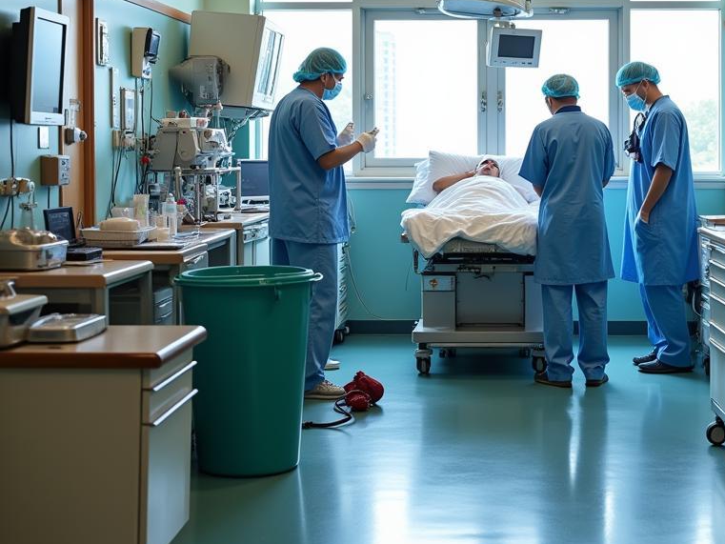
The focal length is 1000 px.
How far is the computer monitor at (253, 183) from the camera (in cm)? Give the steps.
Opposite edges: (254, 159), (255, 202)
Physical span ~ 28.3 cm
Span in pixels = sqrt((255 - 254)**2 + (202 - 159)**2) = 43 px
Distance from the camera = focal length * physical span / span in pixels = 1000 * 28.3 / 43 = 658.1 cm
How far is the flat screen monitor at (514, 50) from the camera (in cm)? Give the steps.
Opposite edges: (488, 46), (541, 46)
Physical span ~ 34.8 cm
Span in pixels = 541 - 488 = 53 px
Distance from the camera = focal length * physical span / span in pixels = 1000 * 34.8 / 53 = 656.6 cm
